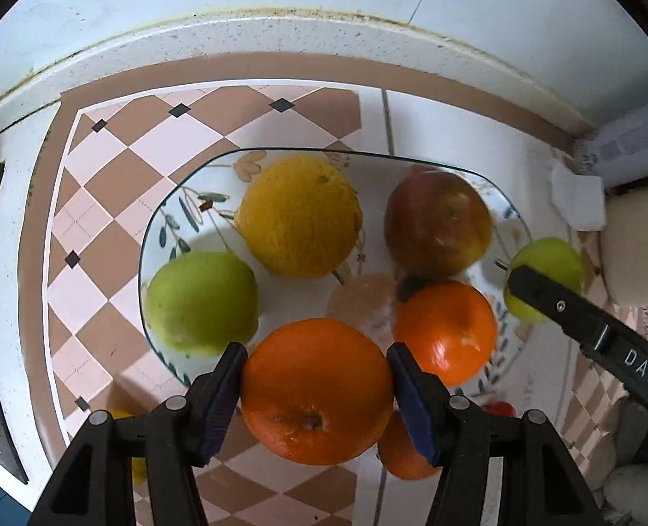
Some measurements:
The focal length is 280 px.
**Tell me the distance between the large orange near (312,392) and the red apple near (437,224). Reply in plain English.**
Measured in 3D, the distance from the large orange near (312,392) to the red apple near (437,224) is 9.8 centimetres.

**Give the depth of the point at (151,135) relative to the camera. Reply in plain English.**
The distance from the camera to the point at (151,135) is 17.6 centimetres.

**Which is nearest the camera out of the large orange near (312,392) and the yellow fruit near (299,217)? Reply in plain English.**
Out of the large orange near (312,392) and the yellow fruit near (299,217), closest to the camera is the large orange.

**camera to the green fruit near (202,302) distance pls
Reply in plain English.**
Measured from the camera, the green fruit near (202,302) is 11.7 centimetres away.

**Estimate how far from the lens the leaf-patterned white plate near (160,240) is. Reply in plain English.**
The camera depth at the leaf-patterned white plate near (160,240) is 14.9 centimetres.

